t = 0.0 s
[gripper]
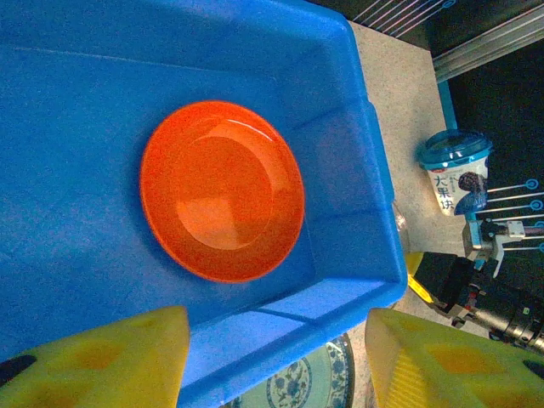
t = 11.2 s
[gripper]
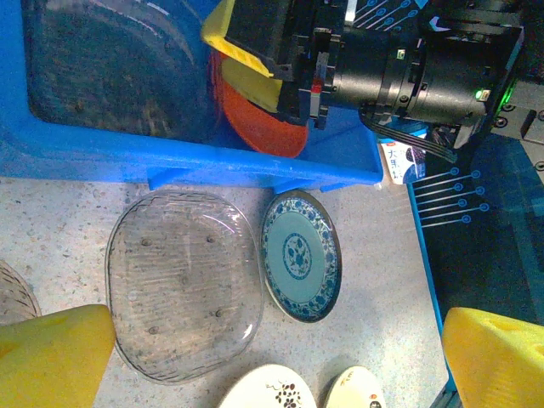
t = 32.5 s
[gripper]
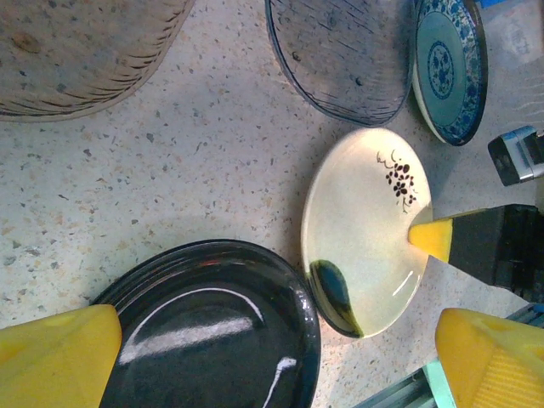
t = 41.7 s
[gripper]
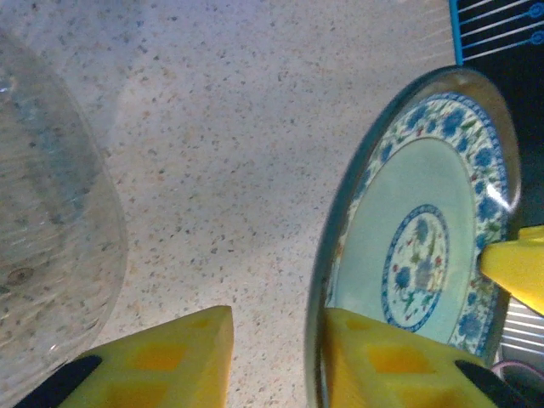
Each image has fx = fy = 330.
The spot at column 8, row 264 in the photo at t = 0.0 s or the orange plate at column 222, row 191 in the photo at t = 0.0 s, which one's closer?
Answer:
spot at column 8, row 264 in the photo at t = 0.0 s
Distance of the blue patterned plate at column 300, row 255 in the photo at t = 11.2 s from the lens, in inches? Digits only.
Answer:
15.4
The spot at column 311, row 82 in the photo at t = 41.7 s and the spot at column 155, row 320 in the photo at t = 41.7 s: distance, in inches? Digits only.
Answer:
7.8
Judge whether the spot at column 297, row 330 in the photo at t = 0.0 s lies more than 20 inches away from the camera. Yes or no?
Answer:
No.
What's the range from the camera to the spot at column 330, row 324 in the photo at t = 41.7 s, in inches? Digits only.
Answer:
3.1
